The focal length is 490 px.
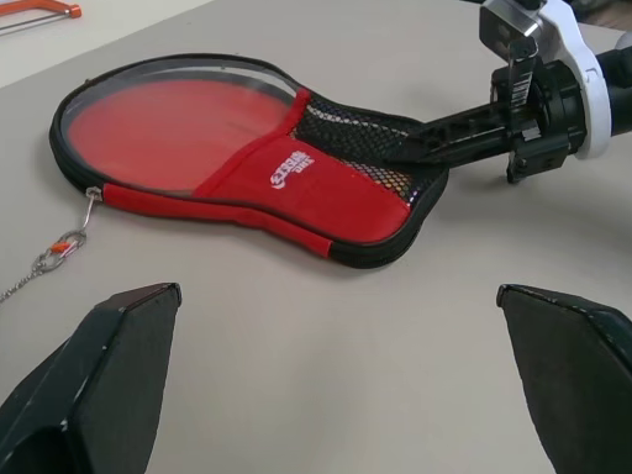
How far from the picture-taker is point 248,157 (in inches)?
12.85

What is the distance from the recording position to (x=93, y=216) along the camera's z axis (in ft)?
1.011

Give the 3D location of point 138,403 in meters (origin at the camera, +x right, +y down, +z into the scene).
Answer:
(-0.028, 0.026, 0.075)

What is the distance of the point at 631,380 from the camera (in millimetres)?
65

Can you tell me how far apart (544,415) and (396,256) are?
20.8 cm

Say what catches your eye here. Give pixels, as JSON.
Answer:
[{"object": "paddle", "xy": [172, 114]}]

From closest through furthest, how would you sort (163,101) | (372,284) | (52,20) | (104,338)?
(104,338) < (372,284) < (163,101) < (52,20)

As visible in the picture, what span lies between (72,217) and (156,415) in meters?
0.271

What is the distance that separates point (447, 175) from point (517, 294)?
0.239 metres

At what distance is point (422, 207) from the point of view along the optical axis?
30.2 cm

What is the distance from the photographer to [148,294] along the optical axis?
0.088 m

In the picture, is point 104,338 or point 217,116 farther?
point 217,116

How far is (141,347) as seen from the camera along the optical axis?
0.256 ft

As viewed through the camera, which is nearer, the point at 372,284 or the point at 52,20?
the point at 372,284

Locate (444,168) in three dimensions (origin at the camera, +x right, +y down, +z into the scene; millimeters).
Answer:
(84, -44, 322)

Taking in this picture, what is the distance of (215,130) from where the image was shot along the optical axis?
370 millimetres

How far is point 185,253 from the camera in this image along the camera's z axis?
29.1 centimetres

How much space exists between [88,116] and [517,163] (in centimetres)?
30.7
